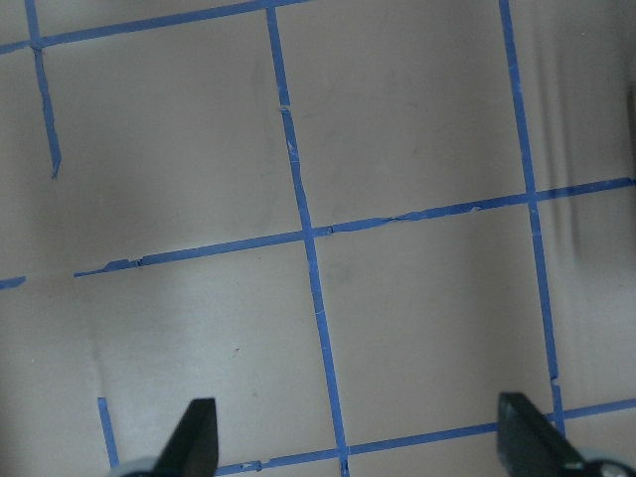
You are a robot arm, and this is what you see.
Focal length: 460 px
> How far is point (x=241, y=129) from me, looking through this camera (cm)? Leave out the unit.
47.6
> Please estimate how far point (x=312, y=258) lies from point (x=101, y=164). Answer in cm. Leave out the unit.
23.9
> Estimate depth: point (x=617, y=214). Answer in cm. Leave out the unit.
48.3
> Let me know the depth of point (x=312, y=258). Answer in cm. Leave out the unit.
48.5
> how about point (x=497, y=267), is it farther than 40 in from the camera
no
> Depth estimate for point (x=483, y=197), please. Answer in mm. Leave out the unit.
482
